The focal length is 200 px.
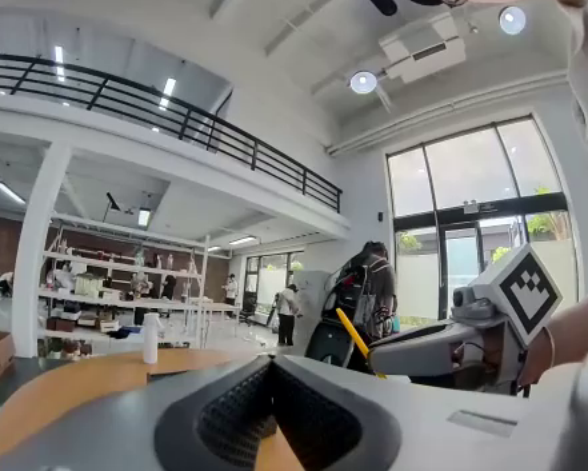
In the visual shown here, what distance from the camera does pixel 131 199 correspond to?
326.6cm

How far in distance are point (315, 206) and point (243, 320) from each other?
4214 millimetres

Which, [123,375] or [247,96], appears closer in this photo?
[123,375]

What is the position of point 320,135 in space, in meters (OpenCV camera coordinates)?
(0.705, -2.567, 4.994)

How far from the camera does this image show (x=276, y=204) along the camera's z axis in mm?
3333

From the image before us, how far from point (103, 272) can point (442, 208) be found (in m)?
9.224

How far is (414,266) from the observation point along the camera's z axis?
3.853 metres

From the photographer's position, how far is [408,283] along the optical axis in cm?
382.3

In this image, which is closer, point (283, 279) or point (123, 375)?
point (123, 375)

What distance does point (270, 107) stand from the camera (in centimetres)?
410.3

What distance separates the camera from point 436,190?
3.868m

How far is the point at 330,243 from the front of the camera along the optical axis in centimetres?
513.1

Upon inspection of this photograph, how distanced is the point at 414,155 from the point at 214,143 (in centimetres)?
434.3

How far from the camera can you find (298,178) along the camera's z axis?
434.9cm

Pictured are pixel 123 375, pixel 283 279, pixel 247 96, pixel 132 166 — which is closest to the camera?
pixel 123 375

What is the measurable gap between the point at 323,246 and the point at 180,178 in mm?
3817

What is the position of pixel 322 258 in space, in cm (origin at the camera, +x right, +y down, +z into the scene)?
(73.1, 58.0, 519.4)

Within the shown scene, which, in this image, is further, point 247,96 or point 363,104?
point 363,104

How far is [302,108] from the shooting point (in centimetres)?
461.6

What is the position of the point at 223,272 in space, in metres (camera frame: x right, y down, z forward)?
(-2.158, 1.125, 5.829)

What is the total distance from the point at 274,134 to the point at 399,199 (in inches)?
121.39

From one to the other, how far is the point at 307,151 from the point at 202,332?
4.385 metres

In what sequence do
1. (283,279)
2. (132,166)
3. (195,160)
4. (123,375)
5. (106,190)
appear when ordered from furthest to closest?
1. (283,279)
2. (106,190)
3. (195,160)
4. (132,166)
5. (123,375)
